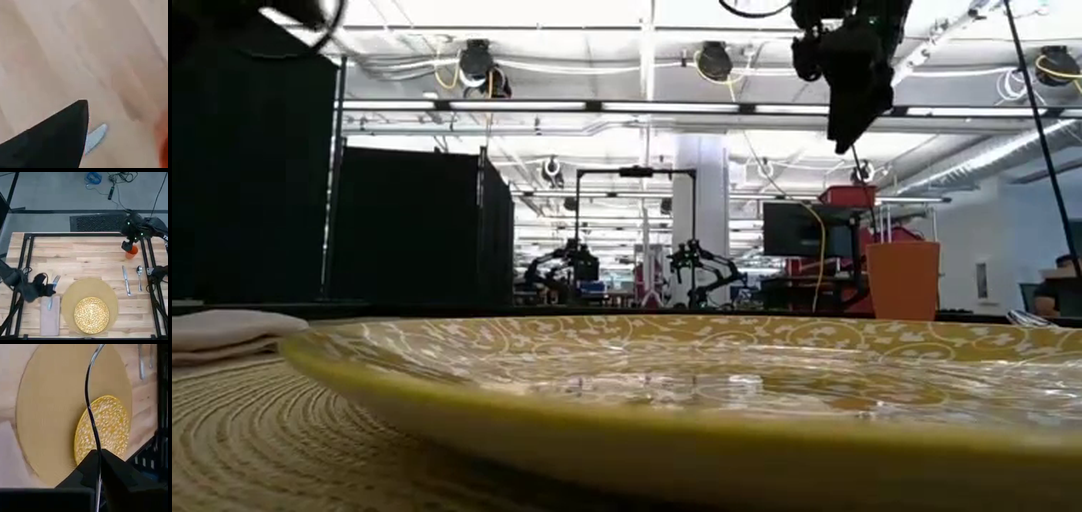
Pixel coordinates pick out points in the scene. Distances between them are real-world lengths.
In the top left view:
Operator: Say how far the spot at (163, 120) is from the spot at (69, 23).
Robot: 17.9 cm
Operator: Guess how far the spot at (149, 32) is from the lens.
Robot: 31.6 cm
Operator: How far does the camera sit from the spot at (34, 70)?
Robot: 34.5 cm
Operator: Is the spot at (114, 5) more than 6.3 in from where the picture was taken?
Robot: yes
